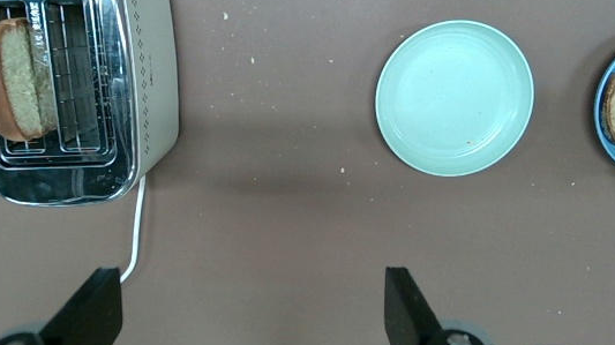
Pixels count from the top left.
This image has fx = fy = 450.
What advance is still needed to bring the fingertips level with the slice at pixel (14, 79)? 21.2 centimetres
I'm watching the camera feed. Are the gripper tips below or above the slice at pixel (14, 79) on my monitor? below
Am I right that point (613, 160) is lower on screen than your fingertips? no
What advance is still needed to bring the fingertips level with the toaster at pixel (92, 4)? 23.7 centimetres
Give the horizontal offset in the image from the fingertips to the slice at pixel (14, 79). left 21.4 centimetres
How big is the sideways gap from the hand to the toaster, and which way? left 15.6 centimetres
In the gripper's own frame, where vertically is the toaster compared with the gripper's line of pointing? up 13.3 centimetres
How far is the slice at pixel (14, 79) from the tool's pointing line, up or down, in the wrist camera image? up 6.8 centimetres
